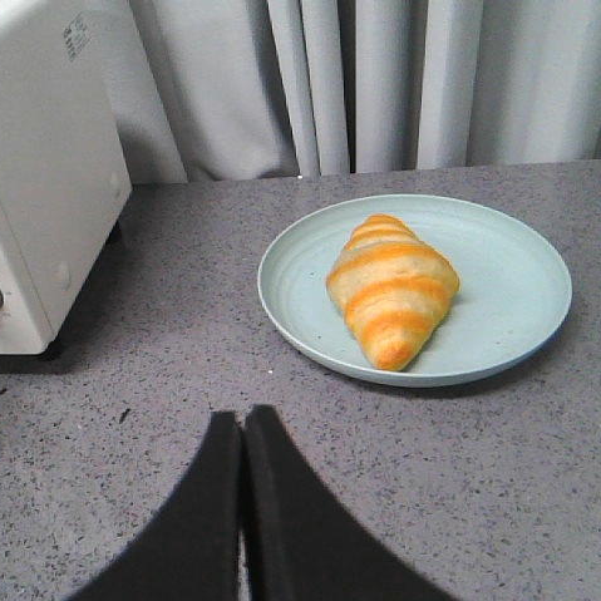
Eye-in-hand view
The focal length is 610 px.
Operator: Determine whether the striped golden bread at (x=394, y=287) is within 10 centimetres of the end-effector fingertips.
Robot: no
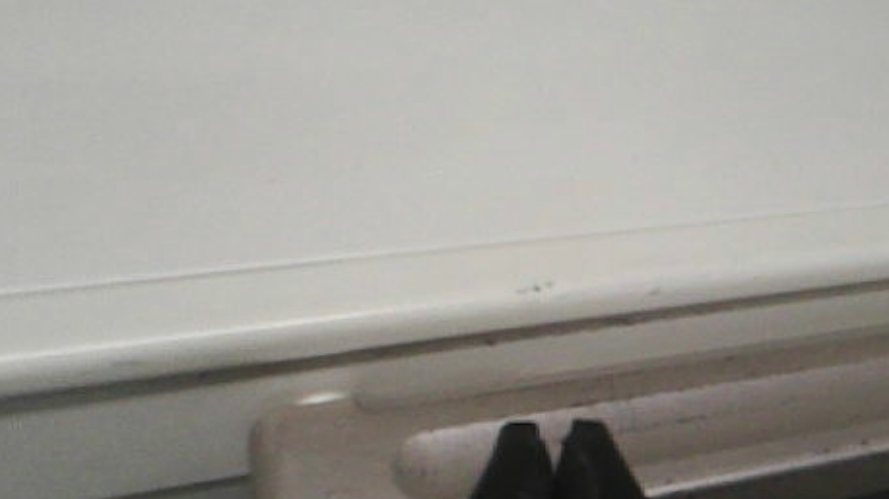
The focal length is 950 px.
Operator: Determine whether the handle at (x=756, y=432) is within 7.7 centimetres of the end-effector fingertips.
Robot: yes
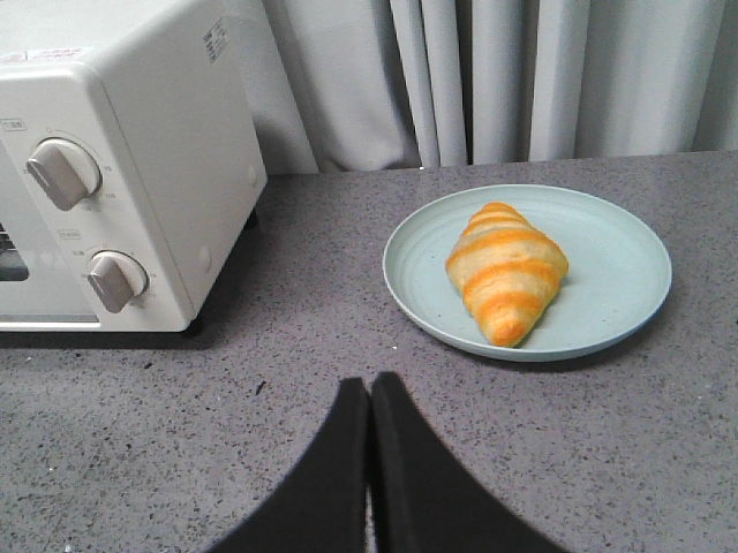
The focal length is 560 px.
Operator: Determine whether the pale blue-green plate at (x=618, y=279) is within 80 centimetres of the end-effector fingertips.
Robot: yes
